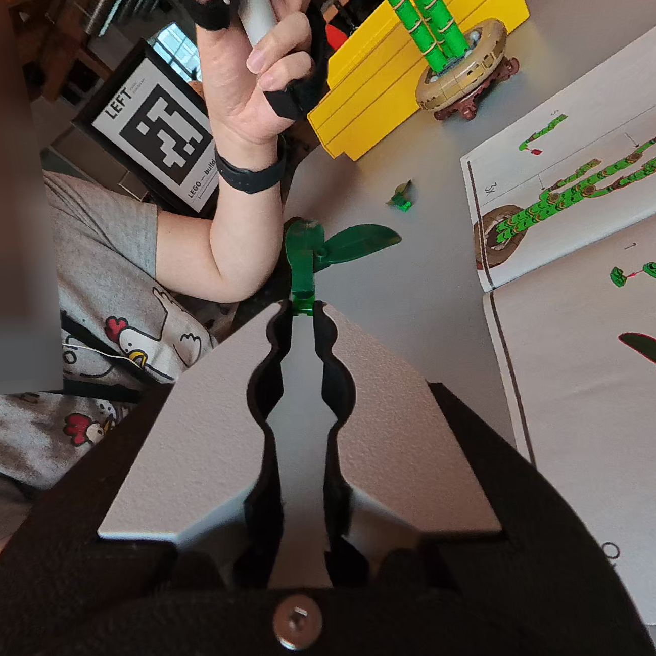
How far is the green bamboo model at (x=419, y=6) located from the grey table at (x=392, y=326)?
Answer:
roughly 33.1cm
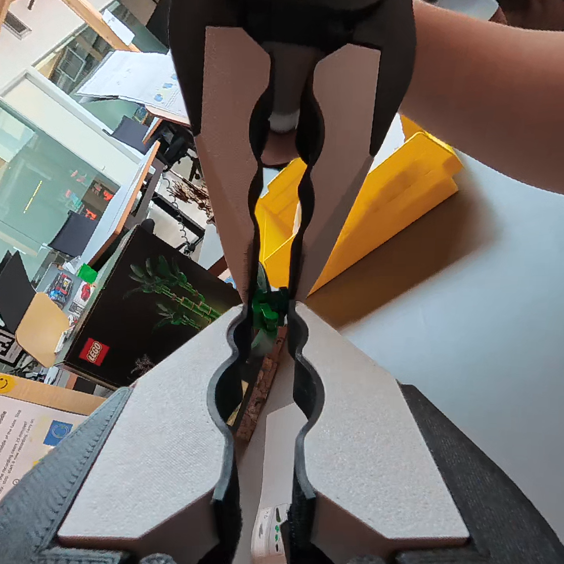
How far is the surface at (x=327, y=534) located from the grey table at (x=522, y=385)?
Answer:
roughly 32.9cm
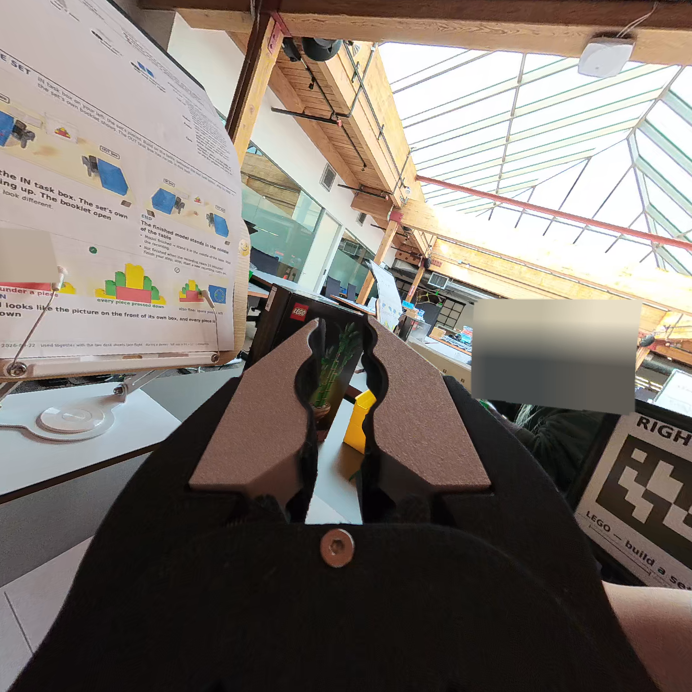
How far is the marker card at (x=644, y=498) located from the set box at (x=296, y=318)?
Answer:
roughly 68.2cm
